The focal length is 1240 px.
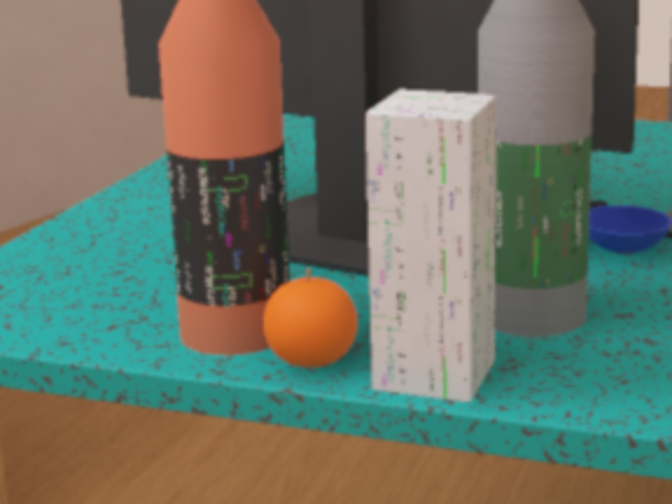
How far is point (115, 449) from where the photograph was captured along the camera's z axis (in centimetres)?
247.5

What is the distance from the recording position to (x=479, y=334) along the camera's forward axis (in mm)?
872

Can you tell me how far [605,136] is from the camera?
3.358ft

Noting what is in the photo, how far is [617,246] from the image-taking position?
1.110 metres

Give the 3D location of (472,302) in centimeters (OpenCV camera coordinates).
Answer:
(9.3, 3.4, 84.4)

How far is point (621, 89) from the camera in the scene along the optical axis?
1003mm

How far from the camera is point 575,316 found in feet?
3.175

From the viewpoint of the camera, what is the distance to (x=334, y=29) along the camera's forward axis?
43.09 inches

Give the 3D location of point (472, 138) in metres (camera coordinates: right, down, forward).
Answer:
(0.089, -0.074, 0.804)

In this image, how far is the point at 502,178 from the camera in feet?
3.046

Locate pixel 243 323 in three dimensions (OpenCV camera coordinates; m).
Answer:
(-0.069, 0.053, 0.945)

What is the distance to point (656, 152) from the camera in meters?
1.440
